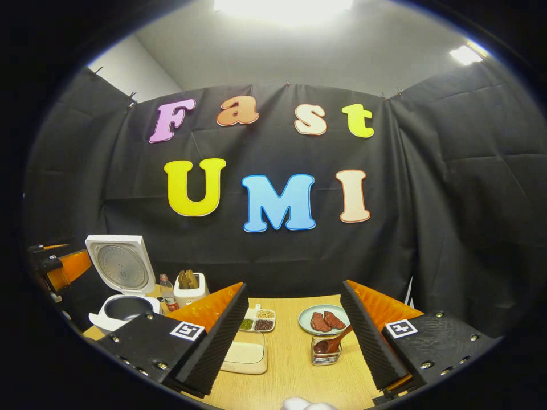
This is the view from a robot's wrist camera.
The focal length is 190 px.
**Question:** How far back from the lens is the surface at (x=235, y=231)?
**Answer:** Around 862 millimetres

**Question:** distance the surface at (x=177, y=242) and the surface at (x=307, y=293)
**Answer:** Around 731 millimetres

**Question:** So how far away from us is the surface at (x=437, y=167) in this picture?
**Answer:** Around 683 millimetres

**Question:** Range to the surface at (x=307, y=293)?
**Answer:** Around 835 millimetres

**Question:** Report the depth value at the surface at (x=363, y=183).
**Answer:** Around 903 millimetres

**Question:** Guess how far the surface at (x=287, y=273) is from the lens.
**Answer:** Around 849 millimetres

